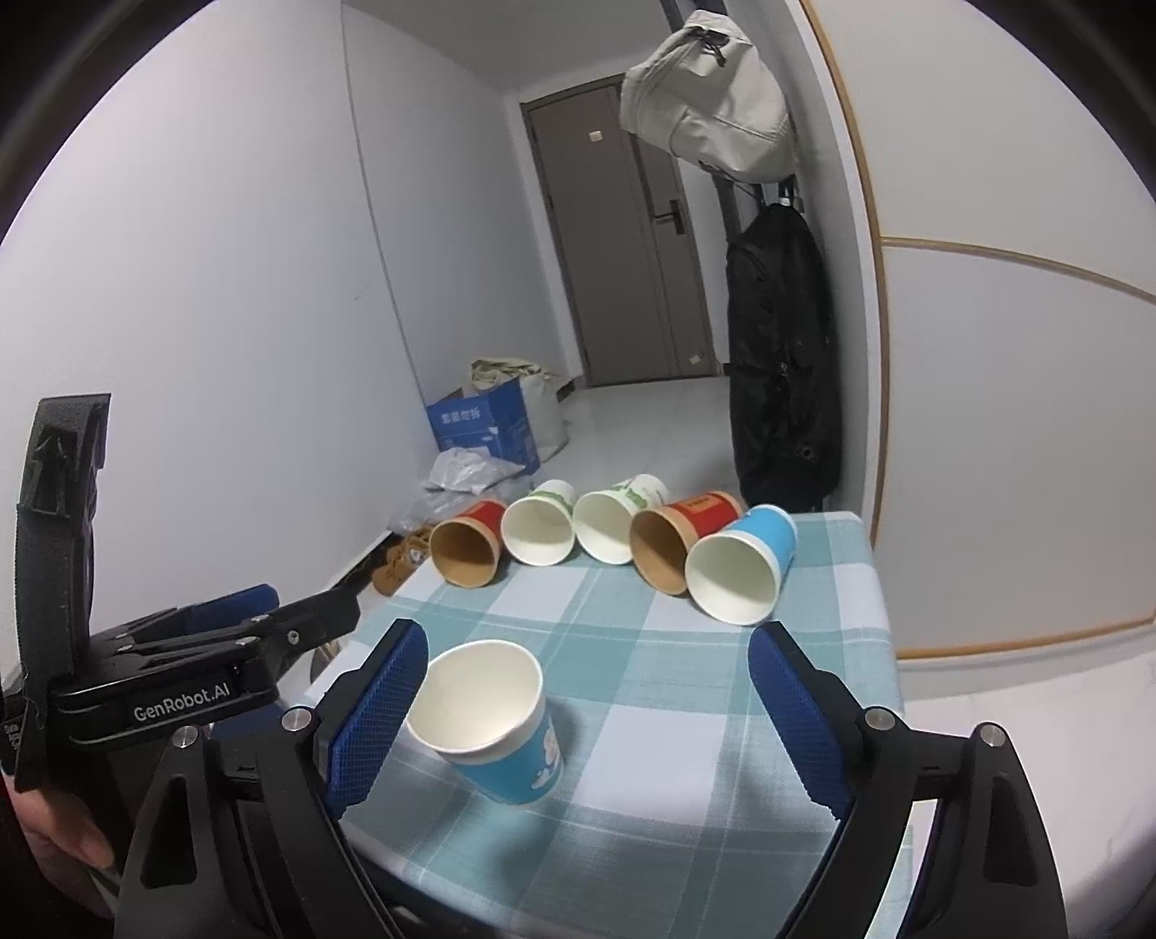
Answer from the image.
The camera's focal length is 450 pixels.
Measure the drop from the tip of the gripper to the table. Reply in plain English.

To bring its tips level with the table, the hand must descend 144 millimeters.

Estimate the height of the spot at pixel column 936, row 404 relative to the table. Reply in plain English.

Relative to the table, the height of the spot at pixel column 936, row 404 is 91 millimeters.

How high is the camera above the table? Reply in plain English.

The lens's height over the table is 232 millimeters.

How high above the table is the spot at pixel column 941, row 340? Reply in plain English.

Measured up from the table, the spot at pixel column 941, row 340 is at 159 millimeters.

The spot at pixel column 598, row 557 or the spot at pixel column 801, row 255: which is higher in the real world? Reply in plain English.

Of the spot at pixel column 598, row 557 and the spot at pixel column 801, row 255, the spot at pixel column 801, row 255 is higher.

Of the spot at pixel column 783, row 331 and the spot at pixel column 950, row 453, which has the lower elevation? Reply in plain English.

Of the spot at pixel column 783, row 331 and the spot at pixel column 950, row 453, the spot at pixel column 950, row 453 is lower.

